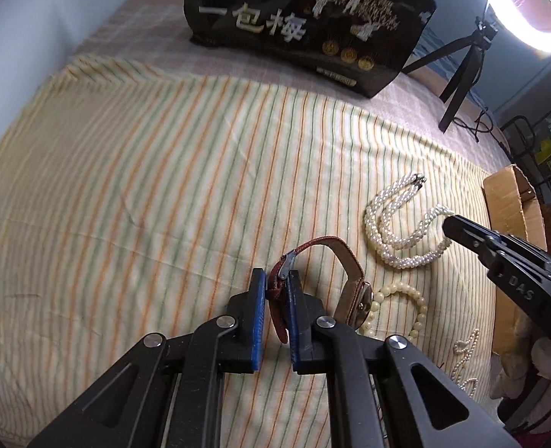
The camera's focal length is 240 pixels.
Tell me the distance from the camera to the wristwatch located at x=349, y=268.
5.3 inches
Range to the striped cloth located at x=159, y=190?
5.4 inches
camera to the spot at x=316, y=208 distance pls
6.4 inches
what is distance of the spot at x=167, y=195 to the camera
5.4 inches
Estimate depth: the spot at x=237, y=31.
7.0 inches
Could you estimate how far the spot at x=346, y=50 is from the camera?
7.0 inches
how far is the striped cloth located at x=159, y=190 from the wristwatch located at x=349, y=268 in real life
5.0 inches
What is the distance between the camera and the spot at x=452, y=285?
6.9 inches
